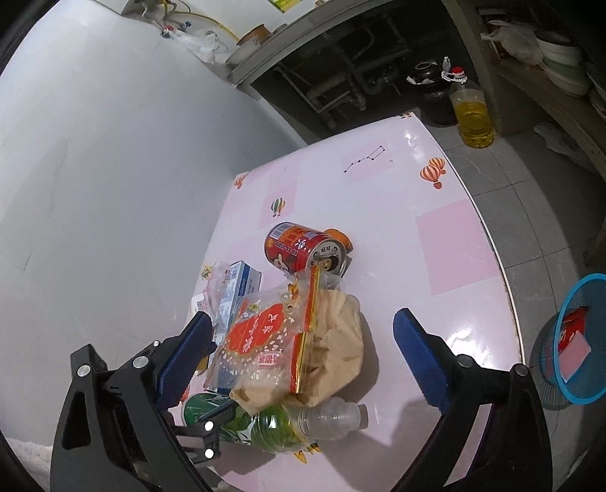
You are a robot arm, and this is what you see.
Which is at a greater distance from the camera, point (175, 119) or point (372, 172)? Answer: point (175, 119)
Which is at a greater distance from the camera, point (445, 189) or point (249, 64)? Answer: point (249, 64)
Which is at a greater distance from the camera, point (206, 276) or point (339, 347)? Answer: point (206, 276)
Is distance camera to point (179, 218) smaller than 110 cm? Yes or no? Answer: yes
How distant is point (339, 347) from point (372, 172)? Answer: 26.6 cm
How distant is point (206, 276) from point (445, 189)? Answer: 50.4 cm
